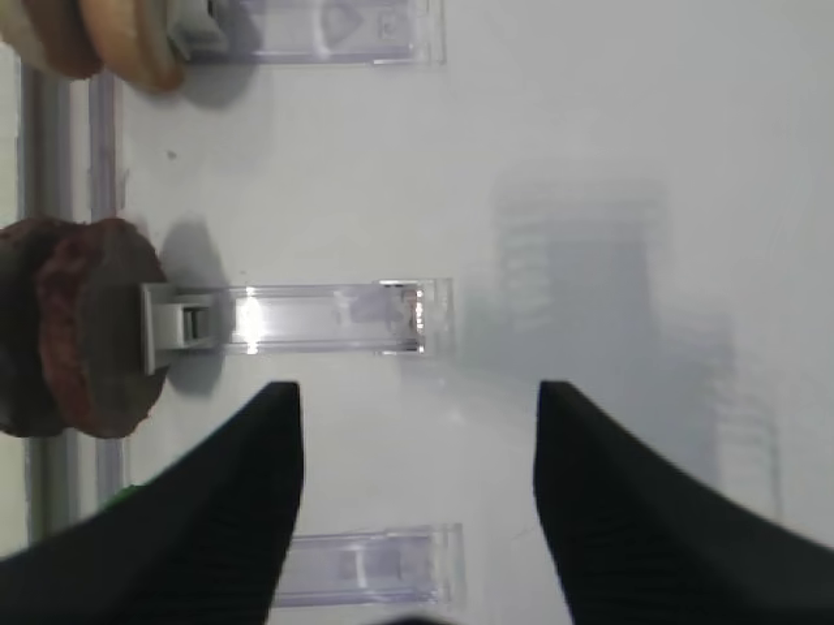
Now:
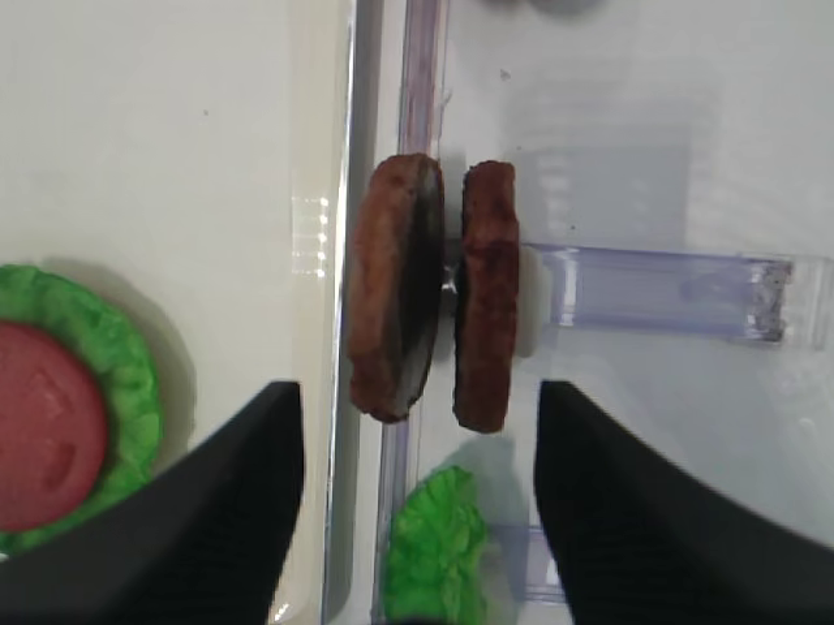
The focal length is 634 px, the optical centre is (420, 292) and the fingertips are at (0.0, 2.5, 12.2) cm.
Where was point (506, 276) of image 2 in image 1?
[61, 298]
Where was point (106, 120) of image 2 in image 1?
out of view
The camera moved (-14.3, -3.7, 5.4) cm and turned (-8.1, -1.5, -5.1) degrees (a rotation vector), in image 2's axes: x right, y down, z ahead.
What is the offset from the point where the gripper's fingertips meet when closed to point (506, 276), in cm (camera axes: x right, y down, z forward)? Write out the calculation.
In image 1: (61, 298)
Lens distortion: small
Corrected for the turn = (61, 298) rotated by (8.1, 1.5, 5.1) degrees = (83, 177)
Disparity in x = 83 - 506 = -423 px
Pixels from centre = 83 - 420 = -337 px
Depth = (focal length * move right - pixels from centre * move ahead) / disparity = (634 * (-14.3) - (-337) * 5.4) / (-423) = (-9066.2 - (-1819.8)) / (-423) = -7246.4 / (-423) = 17.1 cm
Right of the camera = (x - centre x) * depth / focal length = (506 - 420) * 17.1 / 634 = 2.3 cm
Down from the camera = (y - centre y) * depth / focal length = (276 - 292) * 17.1 / 634 = -0.4 cm
Offset = (right, down, depth) - fingertips = (2.3, -0.4, 17.1) - (0.0, 2.5, 12.2) = (2.3, -2.9, 4.9) cm
Would closing now pinch that exact spot? no
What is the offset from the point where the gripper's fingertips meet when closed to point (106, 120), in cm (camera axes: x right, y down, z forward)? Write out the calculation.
In image 1: out of view, so can't triangulate
Estimated depth: about 26.4 cm
Right of the camera: about -12.9 cm
Down from the camera: about -7.1 cm
Offset = (right, down, depth) - fingertips = (-12.9, -7.1, 26.4) - (0.0, 2.5, 12.2) = (-12.9, -9.6, 14.2) cm
Would closing now pinch that exact spot? no
